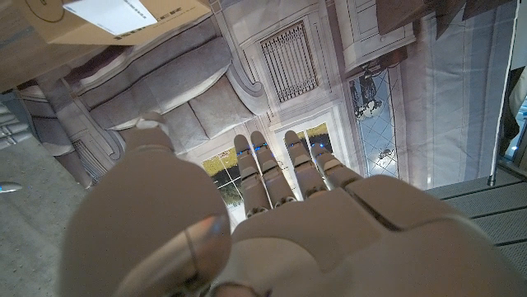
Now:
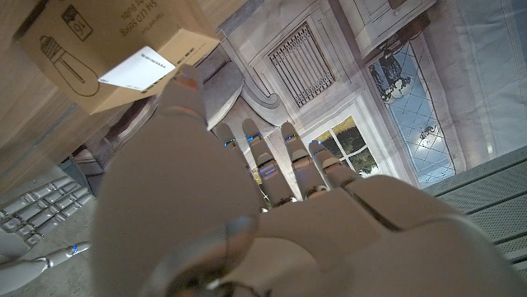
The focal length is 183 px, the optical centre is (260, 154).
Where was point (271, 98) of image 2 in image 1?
[255, 86]
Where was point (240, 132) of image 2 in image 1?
[219, 111]
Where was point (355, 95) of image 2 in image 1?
[332, 104]
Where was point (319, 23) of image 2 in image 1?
[314, 26]
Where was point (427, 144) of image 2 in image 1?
[383, 165]
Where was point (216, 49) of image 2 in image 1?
[209, 19]
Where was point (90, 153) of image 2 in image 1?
[42, 92]
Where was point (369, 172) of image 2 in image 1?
hidden
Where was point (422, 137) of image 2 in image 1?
[380, 157]
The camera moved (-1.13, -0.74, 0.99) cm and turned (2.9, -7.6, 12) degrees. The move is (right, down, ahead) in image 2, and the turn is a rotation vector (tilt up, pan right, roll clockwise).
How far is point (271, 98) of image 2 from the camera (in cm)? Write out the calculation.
Same point in image 1: (255, 86)
Lens distortion: small, but non-square pixels can throw off triangulation
Depth by eye ≈ 62.7 cm
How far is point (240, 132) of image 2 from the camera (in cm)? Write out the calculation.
Same point in image 1: (219, 111)
Lens distortion: small
With the camera's turn undone = (219, 111) rotated by (-2.9, 7.6, -12) degrees = (237, 128)
Parallax in y = 128 - 132 = -4 px, too small to triangulate
Depth by eye ≈ 68.0 cm
